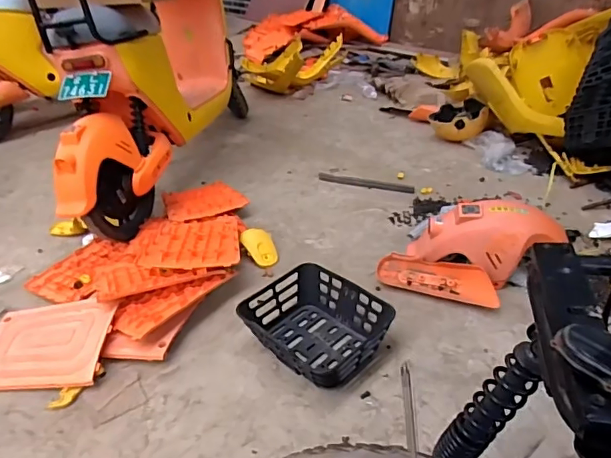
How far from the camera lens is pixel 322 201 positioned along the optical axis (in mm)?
1819

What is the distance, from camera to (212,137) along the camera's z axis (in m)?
2.470

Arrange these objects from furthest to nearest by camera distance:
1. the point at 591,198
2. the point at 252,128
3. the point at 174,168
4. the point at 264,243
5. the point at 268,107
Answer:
the point at 268,107, the point at 252,128, the point at 174,168, the point at 591,198, the point at 264,243

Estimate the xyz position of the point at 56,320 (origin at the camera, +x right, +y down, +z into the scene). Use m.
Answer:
(-0.654, 0.241, 1.285)

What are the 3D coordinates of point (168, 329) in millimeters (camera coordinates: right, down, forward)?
(-339, 251, 1202)

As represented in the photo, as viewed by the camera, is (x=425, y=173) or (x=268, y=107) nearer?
(x=425, y=173)

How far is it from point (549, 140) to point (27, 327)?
201.4 centimetres

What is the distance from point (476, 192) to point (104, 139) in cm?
132.8

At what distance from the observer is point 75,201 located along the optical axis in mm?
1429

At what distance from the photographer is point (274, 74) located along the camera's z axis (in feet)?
9.323

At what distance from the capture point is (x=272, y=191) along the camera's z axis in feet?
6.273

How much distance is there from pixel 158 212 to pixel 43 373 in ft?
2.461

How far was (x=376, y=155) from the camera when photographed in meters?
2.128

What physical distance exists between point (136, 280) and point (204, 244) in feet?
0.706

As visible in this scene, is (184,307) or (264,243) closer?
(184,307)

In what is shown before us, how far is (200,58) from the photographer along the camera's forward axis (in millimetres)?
2274

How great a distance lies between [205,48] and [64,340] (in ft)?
5.006

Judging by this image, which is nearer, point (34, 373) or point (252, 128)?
point (34, 373)

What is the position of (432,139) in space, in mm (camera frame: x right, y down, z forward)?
(609, -430, 2262)

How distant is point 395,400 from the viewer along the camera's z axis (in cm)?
105.5

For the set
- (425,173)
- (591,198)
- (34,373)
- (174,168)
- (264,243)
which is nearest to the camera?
(34,373)

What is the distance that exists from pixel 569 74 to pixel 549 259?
6.620 ft

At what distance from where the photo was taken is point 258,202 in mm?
1815
